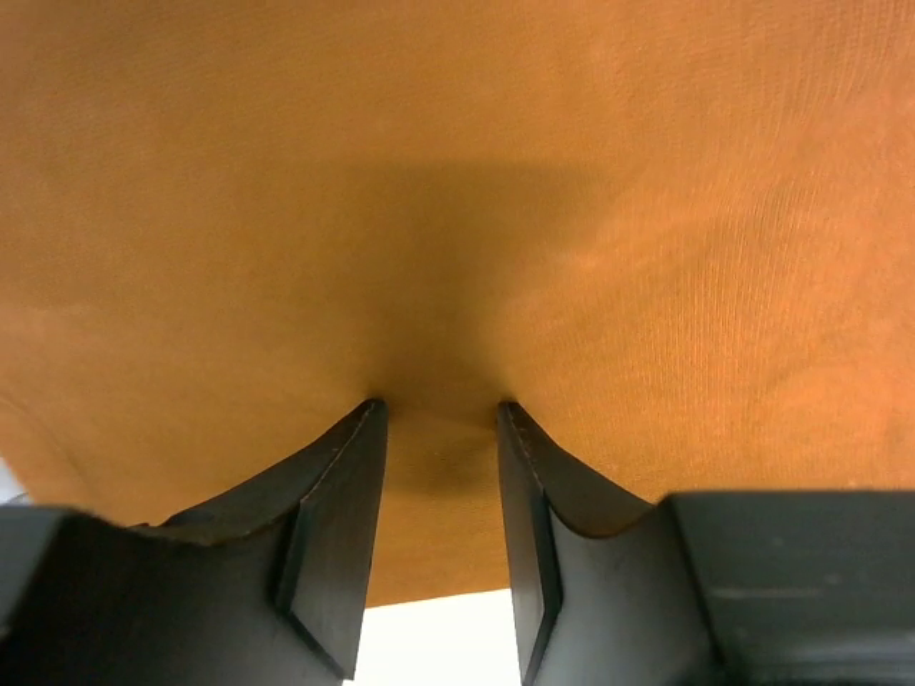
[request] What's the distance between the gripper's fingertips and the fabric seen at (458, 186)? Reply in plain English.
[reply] From the end effector fingertips to the fabric seen at (458, 186) it is 6.2 cm.
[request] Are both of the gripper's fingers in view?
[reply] Yes, both are.
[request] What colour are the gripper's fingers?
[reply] The gripper's fingers are dark grey.
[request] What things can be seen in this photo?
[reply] There are two gripper fingers, a large piece of orange-brown cloth and a white surface at the bottom edge.
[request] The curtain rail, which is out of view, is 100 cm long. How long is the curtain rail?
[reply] The curtain rail is 100 cm long.
